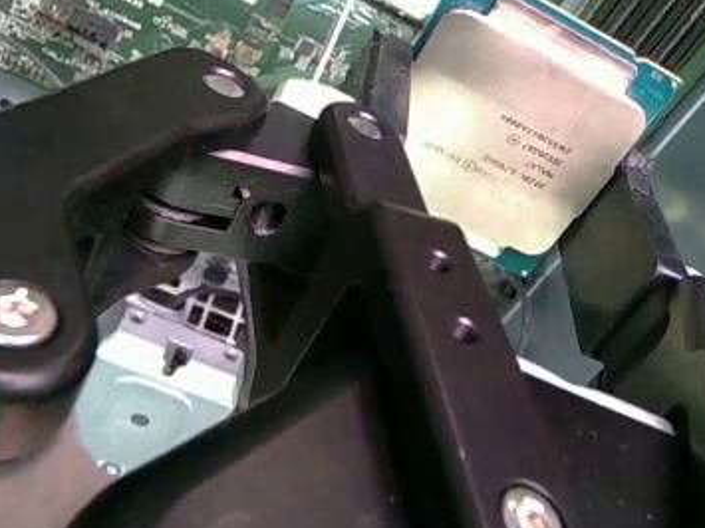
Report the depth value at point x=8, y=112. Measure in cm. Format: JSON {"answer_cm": 8.4}
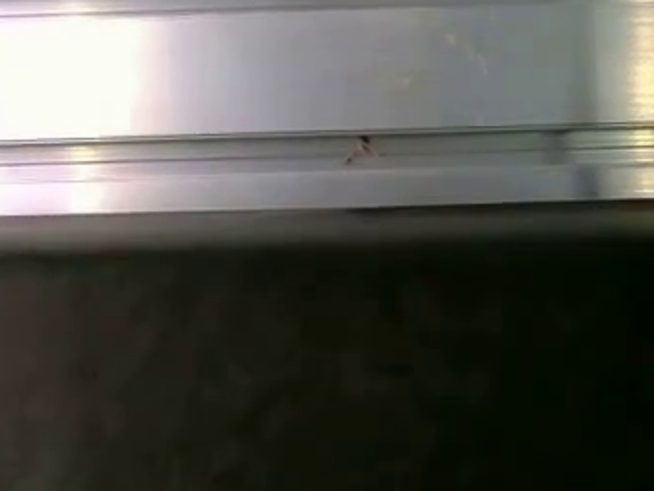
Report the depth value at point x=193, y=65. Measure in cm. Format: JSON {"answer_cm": 18.8}
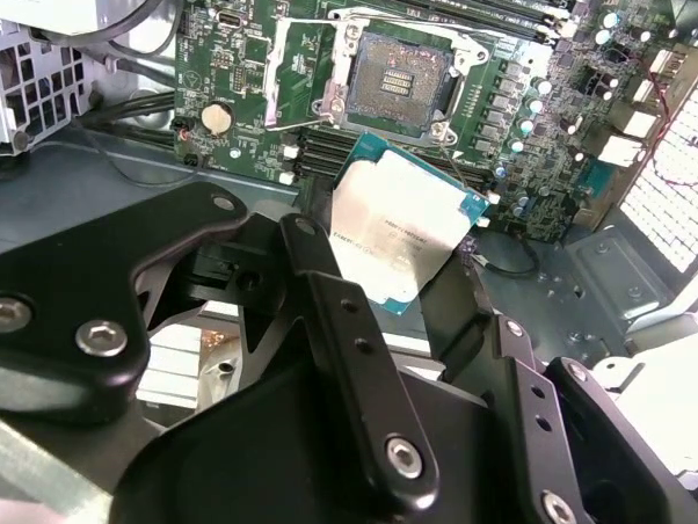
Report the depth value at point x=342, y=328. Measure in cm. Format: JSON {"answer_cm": 8.0}
